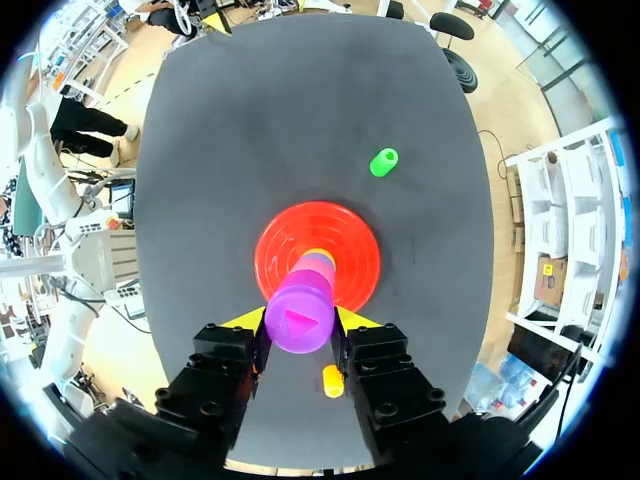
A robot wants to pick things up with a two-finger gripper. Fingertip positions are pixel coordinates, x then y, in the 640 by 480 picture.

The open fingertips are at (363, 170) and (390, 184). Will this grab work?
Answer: No

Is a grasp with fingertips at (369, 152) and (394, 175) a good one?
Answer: Yes

